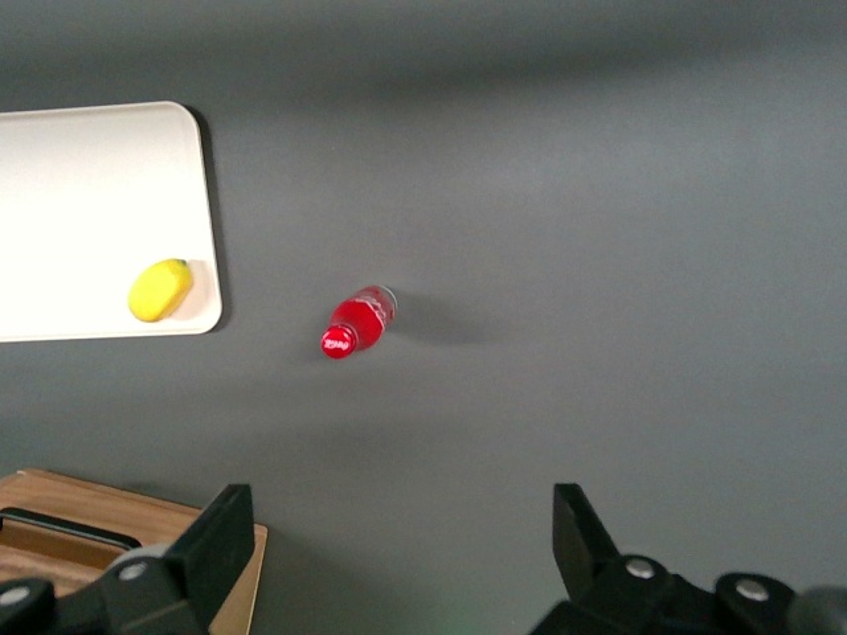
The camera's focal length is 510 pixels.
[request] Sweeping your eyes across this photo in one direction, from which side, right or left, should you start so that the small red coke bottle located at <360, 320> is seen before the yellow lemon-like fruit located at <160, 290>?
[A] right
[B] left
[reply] A
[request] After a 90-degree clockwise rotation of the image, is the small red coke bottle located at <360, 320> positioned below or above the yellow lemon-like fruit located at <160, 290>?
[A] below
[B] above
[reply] A
